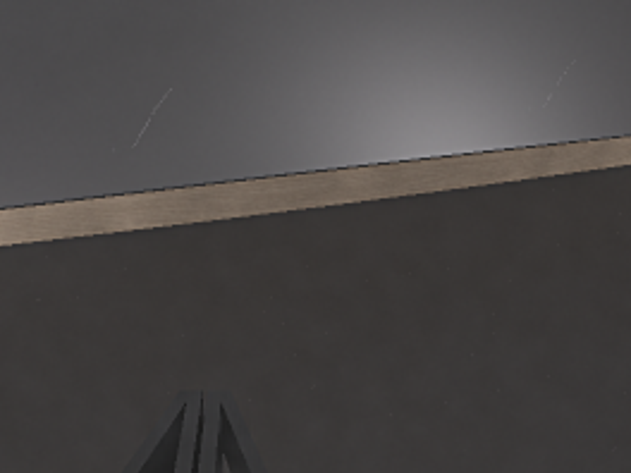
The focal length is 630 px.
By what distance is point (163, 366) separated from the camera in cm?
67.0

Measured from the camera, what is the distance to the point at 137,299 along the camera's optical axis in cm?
79.3

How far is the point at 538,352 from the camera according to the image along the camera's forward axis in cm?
68.2

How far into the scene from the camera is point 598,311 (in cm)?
74.8

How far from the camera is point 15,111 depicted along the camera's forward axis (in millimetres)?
224

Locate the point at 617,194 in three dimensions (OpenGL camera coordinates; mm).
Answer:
(567, 69, -1077)

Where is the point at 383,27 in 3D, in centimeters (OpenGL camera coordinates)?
(3.0, 8.7, -25.2)

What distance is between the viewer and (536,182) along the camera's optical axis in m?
1.135

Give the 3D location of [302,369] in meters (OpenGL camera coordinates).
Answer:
(-0.013, -0.144, -0.670)

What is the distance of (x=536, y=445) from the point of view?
553mm

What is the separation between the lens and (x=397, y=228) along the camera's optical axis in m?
0.976

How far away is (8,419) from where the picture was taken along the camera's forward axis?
1.890 ft
